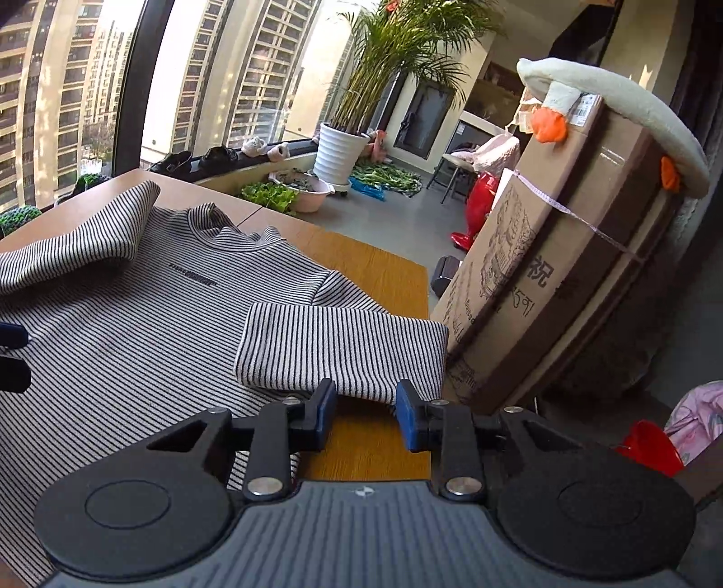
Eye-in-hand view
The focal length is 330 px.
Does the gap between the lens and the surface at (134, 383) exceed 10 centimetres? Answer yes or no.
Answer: Yes.
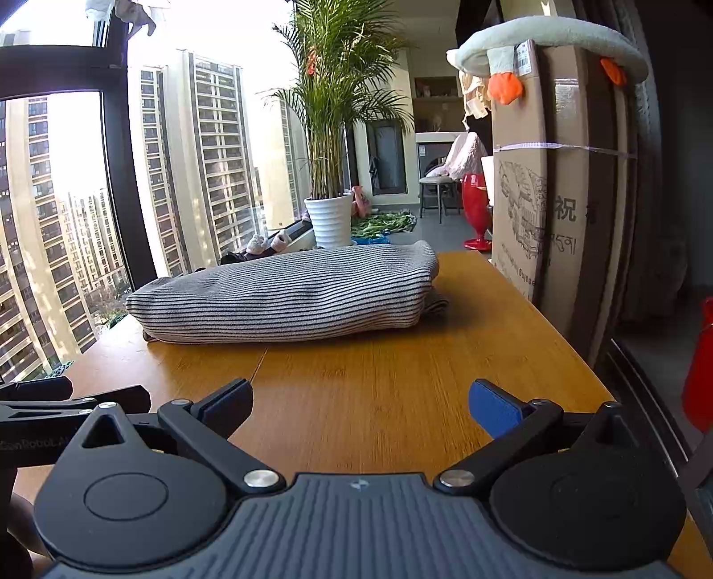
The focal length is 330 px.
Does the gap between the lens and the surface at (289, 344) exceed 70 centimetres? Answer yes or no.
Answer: No.
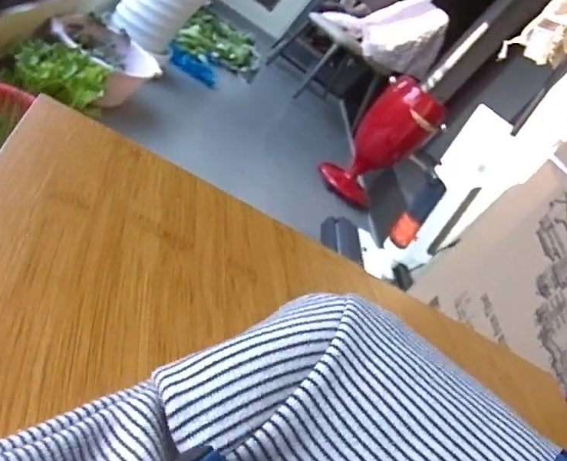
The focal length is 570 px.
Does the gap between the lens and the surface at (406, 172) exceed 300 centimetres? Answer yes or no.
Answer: No.
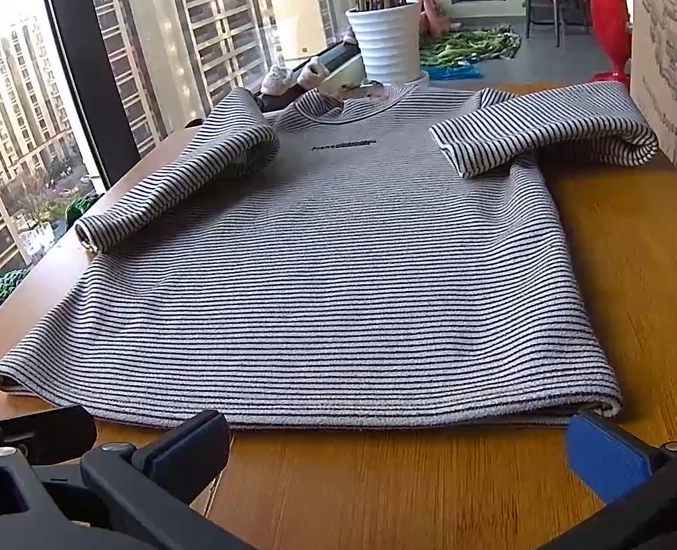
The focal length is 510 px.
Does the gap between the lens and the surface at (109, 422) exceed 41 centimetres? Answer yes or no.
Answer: No.
